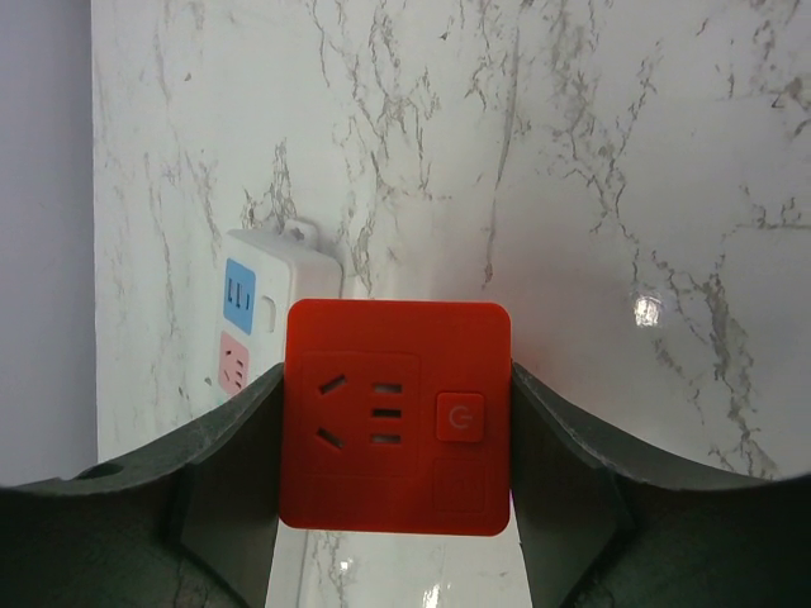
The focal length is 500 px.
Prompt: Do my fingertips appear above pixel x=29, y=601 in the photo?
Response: Yes.

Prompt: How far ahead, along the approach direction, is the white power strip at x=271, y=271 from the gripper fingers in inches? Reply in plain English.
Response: Projected onto the approach axis, the distance from the fingertips to the white power strip at x=271, y=271 comes to 3.3 in.

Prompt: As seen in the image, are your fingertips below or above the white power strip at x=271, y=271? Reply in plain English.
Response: The fingertips appear below the white power strip at x=271, y=271 in the image.

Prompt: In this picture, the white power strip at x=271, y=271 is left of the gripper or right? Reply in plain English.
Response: Horizontally, the white power strip at x=271, y=271 is offset from the gripper to the left.

